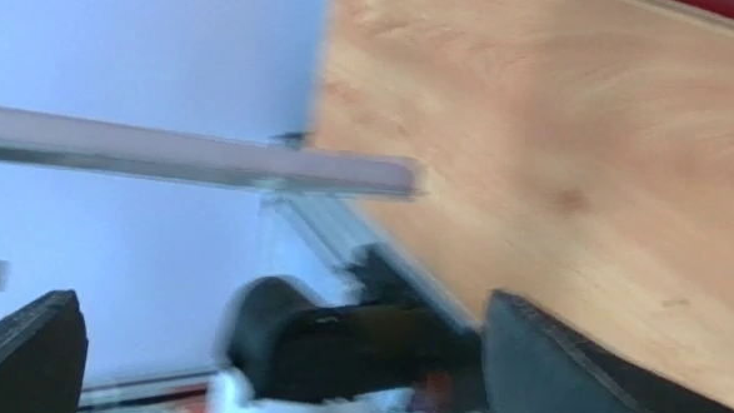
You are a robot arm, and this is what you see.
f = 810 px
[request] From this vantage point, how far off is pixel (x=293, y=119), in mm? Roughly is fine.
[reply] 829 millimeters
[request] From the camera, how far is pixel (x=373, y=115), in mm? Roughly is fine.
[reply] 667 millimeters
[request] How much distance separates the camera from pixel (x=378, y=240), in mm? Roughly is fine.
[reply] 666 millimeters
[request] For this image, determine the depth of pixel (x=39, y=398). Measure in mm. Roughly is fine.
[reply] 116 millimeters
